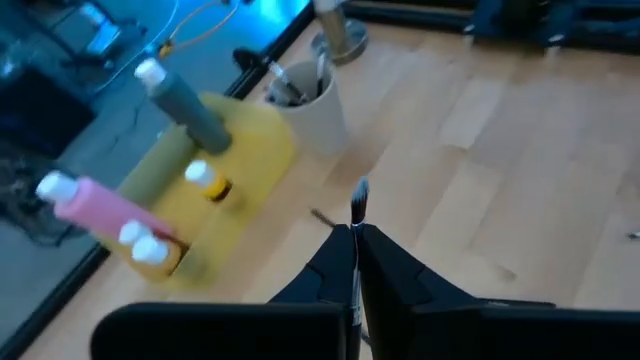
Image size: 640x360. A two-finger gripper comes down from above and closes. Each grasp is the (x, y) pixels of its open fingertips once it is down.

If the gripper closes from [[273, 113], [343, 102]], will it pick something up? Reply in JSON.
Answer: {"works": true}

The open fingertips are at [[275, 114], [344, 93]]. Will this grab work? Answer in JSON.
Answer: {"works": true}

